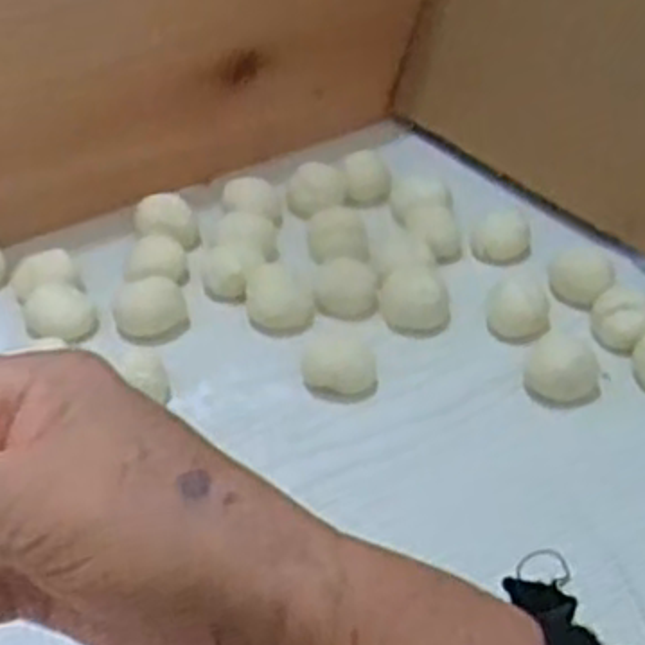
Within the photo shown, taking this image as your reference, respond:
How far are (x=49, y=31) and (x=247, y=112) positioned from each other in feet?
0.38

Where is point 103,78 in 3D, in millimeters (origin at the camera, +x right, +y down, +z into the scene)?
(-107, -119, 588)

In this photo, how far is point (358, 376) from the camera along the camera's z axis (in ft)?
1.68

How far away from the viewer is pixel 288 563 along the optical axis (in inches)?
10.94

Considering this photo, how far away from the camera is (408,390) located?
516mm

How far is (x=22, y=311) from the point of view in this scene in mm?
548

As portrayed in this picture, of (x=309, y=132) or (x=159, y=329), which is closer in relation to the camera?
(x=159, y=329)

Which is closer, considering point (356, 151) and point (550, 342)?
point (550, 342)

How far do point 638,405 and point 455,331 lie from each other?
94 mm

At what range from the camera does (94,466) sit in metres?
0.28

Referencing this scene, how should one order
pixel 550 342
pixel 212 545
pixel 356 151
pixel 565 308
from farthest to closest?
pixel 356 151 > pixel 565 308 > pixel 550 342 > pixel 212 545

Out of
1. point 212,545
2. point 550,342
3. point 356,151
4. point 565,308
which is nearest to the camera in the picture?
point 212,545

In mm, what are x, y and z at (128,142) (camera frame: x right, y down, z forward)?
(-99, -92, 613)

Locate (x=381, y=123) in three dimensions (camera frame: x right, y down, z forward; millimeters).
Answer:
(36, -118, 693)

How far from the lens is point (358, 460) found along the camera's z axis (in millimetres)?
486

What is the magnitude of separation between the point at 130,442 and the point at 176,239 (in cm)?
30.2

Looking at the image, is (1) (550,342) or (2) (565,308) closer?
(1) (550,342)

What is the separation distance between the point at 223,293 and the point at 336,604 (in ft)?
0.97

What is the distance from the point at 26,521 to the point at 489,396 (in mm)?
281

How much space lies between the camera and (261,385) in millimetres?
522

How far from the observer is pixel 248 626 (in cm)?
27.9

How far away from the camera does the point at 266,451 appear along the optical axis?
484 millimetres

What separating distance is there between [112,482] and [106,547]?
1.5 cm
